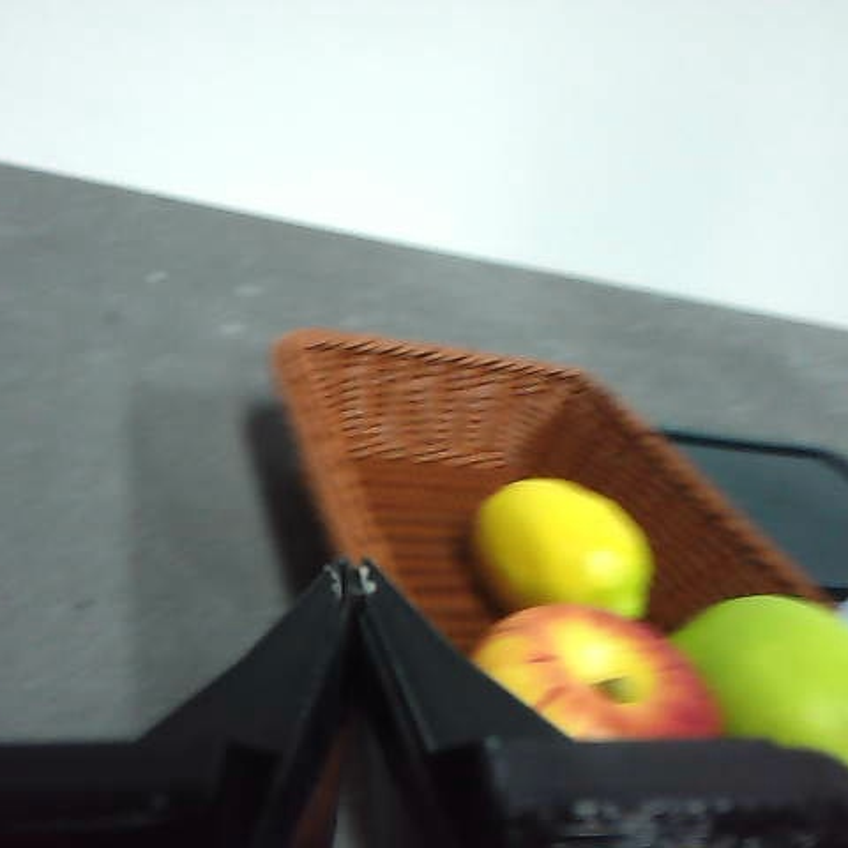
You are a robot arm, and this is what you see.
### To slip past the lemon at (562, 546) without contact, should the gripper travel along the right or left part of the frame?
left

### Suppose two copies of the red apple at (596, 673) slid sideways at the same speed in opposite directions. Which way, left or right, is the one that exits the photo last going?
left

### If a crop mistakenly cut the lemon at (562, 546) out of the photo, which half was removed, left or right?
right

